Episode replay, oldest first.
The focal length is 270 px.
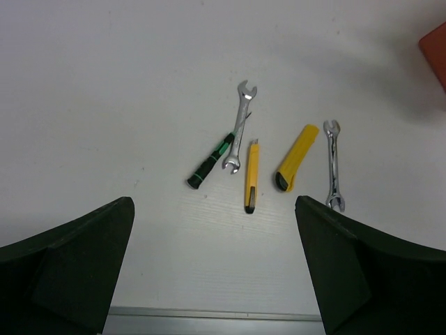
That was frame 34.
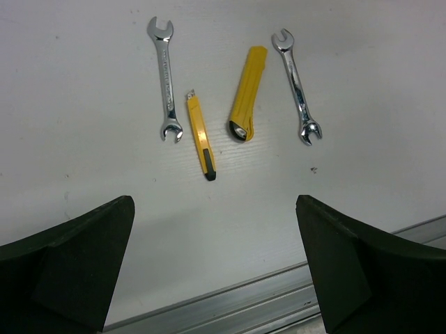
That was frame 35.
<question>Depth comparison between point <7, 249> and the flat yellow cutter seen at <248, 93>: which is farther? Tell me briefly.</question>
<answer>The flat yellow cutter seen at <248, 93>.</answer>
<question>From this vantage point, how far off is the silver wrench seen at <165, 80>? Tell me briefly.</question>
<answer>Around 0.312 m.</answer>
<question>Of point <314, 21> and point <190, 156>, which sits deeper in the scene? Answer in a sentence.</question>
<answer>Point <314, 21> sits farther back.</answer>
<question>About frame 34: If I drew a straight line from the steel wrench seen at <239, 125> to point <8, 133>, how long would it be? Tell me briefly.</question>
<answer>roughly 0.288 m</answer>
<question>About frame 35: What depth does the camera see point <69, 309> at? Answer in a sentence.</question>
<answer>The camera is 0.090 m from point <69, 309>.</answer>
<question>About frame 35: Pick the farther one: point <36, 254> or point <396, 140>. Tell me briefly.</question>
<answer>Point <396, 140>, by depth.</answer>
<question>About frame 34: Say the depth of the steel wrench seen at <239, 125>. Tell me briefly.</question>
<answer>0.399 m, roughly.</answer>
